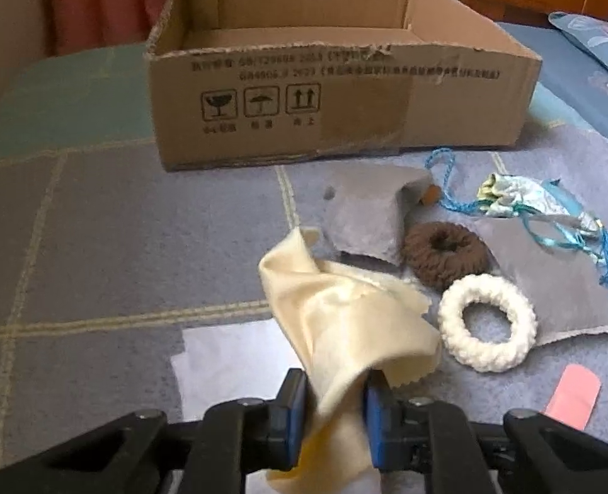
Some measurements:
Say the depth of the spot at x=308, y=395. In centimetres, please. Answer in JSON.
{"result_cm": 13.0}

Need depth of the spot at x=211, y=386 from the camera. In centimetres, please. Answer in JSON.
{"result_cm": 17.3}

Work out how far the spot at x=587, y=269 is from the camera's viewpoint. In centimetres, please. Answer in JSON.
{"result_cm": 21.1}

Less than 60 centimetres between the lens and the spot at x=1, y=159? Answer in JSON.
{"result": true}

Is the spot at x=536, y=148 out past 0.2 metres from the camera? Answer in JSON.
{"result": true}

